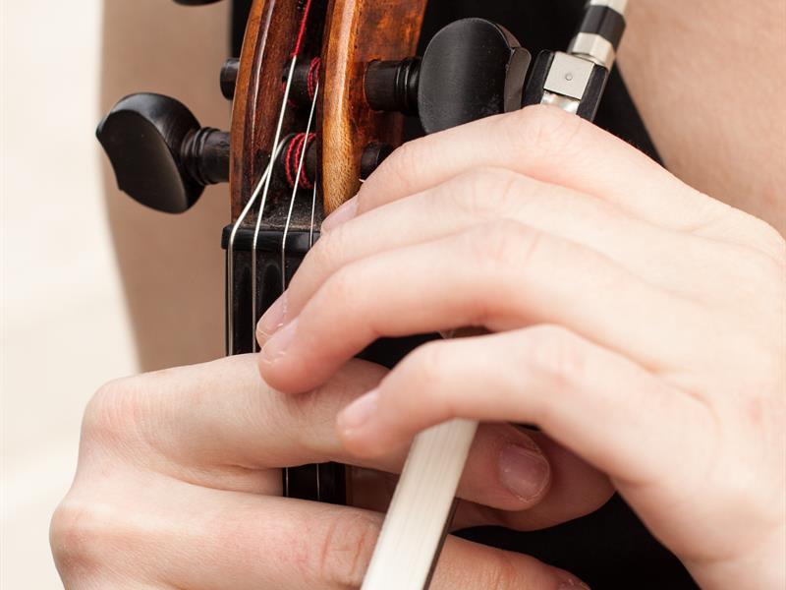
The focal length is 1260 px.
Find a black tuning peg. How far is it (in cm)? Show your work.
Location: (453, 76)
Opposite edges: (366, 97), (530, 58)
Size in pixels = √((530 − 366)² + (97 − 58)²) = 169 px
Real size ≈ 3.4 cm
Depth = focal length × real size ÷ size in pixels = 1260 × 3.4 ÷ 169 = 25.3 cm
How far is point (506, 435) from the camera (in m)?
0.233
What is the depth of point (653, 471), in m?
0.200
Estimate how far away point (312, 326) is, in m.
0.215
